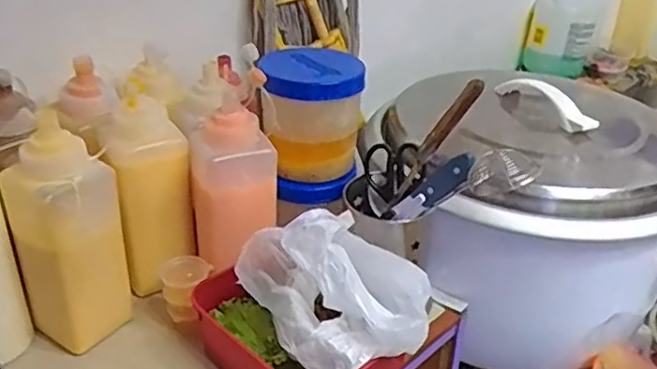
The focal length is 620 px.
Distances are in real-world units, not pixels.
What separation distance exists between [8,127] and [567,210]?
0.582 meters

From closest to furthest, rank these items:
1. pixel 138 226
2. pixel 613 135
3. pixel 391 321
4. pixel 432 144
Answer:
pixel 391 321 → pixel 432 144 → pixel 138 226 → pixel 613 135

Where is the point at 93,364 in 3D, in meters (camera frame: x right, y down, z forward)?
(-0.242, 0.186, 0.645)

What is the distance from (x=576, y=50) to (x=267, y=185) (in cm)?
112.8

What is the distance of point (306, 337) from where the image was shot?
21.42 inches

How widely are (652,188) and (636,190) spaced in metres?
0.019

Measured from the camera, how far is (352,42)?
1.008m

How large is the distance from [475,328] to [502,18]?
97.7 cm

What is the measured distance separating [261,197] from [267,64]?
147 millimetres

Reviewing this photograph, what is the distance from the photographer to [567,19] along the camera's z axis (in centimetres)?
149.4

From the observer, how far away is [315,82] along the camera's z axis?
0.650 m

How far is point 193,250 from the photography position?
70.1cm

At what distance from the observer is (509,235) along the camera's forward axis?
2.274 feet

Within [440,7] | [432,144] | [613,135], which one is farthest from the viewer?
[440,7]

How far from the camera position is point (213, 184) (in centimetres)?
65.0

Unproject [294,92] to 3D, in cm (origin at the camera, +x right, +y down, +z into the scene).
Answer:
(-3.5, -9.6, 64.8)

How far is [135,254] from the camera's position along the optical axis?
2.208 feet

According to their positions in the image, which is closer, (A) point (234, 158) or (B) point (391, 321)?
(B) point (391, 321)

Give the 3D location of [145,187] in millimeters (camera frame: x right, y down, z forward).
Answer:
(-189, 3, 647)

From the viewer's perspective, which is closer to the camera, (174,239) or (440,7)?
(174,239)

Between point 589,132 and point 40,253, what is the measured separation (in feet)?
2.030

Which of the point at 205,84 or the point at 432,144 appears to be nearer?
the point at 432,144

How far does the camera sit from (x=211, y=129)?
64.7cm
